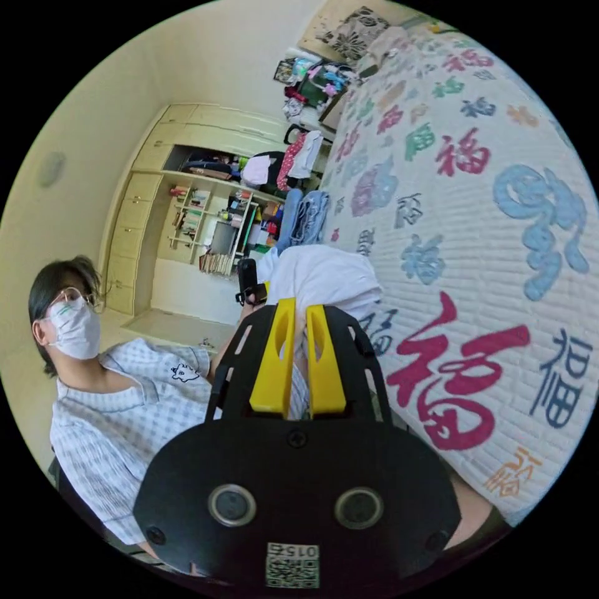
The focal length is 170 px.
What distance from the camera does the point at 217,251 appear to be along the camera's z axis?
104.78 inches

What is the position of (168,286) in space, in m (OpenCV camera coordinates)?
(-2.485, -0.334, 2.711)

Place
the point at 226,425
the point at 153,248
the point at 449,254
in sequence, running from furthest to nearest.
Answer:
the point at 153,248
the point at 449,254
the point at 226,425

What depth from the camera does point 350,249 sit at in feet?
1.60

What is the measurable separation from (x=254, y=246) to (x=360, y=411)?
3027 mm

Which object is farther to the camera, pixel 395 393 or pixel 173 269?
pixel 173 269

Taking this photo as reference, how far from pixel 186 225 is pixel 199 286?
1.12 metres

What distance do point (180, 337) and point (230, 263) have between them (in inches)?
54.64

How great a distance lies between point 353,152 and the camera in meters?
0.57

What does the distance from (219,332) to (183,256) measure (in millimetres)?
1537

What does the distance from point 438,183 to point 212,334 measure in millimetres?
3189

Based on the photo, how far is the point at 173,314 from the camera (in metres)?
2.89

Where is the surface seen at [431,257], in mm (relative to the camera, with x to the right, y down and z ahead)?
(219, -78, 239)

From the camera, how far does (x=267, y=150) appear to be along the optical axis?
185.7cm

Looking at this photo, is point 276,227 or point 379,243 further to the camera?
point 276,227

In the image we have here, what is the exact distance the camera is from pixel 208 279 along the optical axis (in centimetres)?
294.6

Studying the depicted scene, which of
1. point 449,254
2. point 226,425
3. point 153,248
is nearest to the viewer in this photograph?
point 226,425

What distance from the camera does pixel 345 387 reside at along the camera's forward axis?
0.07 m

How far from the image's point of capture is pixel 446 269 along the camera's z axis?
211 mm

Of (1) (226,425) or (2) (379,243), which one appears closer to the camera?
(1) (226,425)

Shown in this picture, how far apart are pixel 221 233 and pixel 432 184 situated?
3011 mm

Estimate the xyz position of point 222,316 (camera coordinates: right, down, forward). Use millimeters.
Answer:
(-1548, 235, 3236)

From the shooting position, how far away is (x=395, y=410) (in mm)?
241
